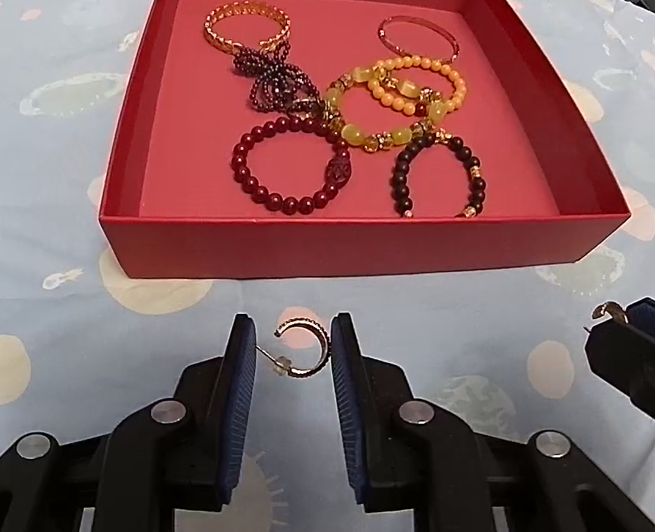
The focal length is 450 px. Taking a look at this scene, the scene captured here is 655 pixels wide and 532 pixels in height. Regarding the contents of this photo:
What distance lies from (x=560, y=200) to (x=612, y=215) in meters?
0.058

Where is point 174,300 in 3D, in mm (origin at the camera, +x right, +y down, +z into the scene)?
(-66, 16, 187)

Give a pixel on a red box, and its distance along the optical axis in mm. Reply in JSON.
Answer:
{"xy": [349, 250], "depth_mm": 181}

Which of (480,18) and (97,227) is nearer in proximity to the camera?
(97,227)

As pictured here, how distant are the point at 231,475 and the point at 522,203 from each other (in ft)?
0.732

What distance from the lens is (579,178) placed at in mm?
224

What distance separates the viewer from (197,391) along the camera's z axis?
9.1cm

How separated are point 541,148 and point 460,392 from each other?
6.41 inches

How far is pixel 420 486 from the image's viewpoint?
2.80 inches

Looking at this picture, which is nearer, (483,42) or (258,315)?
(258,315)

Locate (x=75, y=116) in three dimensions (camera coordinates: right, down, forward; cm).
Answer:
(-14.6, -8.4, 22.1)

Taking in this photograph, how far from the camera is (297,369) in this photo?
0.604 feet

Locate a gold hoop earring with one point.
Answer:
(309, 349)

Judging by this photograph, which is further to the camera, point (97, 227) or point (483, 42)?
point (483, 42)

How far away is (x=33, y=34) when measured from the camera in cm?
24.8

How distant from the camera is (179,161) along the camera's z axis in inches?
8.55

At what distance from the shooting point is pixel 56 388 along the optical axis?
160mm

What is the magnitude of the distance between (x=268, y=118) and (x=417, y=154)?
0.086m

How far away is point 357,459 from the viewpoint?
0.078 m
